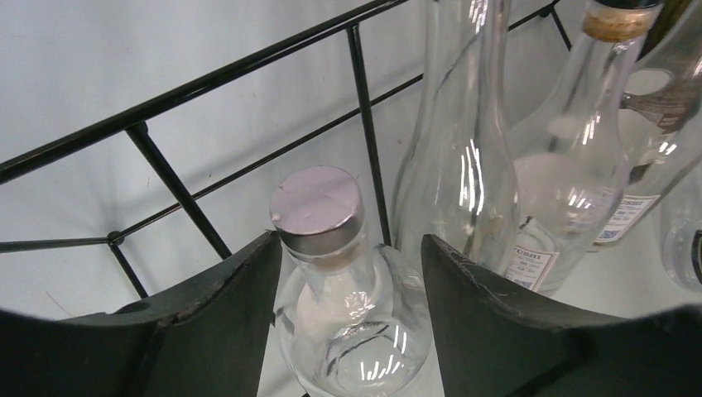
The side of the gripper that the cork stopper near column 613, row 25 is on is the right.
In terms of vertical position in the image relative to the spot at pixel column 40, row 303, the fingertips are further up.
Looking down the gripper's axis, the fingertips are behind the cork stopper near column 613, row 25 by 8.6 centimetres.
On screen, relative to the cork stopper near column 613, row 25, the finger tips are lower.
